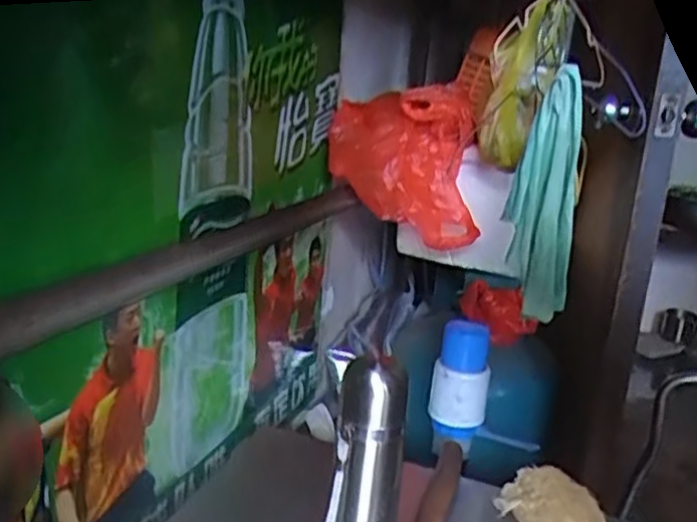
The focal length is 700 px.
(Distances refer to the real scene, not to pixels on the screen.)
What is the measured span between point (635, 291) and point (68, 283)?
2.774ft

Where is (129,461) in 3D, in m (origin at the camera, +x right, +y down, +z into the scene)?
(-0.243, 0.222, 0.776)

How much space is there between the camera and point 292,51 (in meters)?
1.081

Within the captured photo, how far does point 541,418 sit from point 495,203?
1.366 feet

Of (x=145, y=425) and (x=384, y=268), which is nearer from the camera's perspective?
(x=145, y=425)

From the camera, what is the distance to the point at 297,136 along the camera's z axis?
1.120m

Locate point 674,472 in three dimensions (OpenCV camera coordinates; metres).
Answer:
(0.938, 0.609, 2.020)

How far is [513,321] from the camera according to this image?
1.207m

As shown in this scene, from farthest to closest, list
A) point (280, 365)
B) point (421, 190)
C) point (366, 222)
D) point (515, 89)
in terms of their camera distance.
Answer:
point (366, 222) > point (280, 365) > point (421, 190) > point (515, 89)

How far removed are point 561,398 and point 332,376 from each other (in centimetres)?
43.7

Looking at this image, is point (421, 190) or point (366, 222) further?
point (366, 222)

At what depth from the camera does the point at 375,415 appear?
0.631 m

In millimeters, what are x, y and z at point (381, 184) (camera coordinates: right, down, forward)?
(56, -131, 1199)

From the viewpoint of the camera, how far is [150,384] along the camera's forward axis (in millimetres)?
792

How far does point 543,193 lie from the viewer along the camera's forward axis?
944 millimetres

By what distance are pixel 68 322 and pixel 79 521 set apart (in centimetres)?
24.9

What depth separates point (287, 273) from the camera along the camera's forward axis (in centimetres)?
115.5

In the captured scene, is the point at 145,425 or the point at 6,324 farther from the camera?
the point at 145,425

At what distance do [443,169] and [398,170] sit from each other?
7.4 centimetres

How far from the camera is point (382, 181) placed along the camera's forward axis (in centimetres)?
120.3

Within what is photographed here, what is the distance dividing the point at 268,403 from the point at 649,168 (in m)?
0.713

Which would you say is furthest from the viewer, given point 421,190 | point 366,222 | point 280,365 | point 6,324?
point 366,222

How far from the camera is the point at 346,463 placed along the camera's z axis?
637 millimetres
